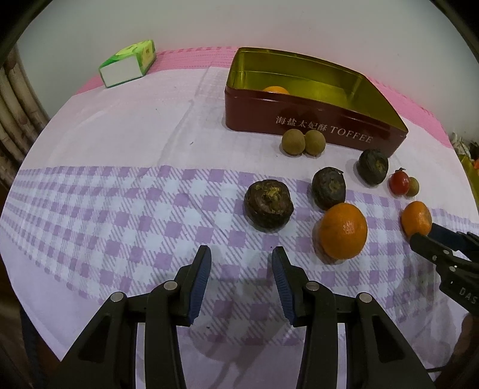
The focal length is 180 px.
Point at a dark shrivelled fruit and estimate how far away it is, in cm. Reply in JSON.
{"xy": [268, 206], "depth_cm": 12.8}
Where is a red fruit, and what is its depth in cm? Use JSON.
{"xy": [398, 176], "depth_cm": 15.2}
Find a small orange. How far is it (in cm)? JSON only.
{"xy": [343, 229], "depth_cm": 11.0}
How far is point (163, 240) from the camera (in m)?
0.13
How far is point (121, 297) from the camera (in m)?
0.06
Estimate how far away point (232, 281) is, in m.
0.12
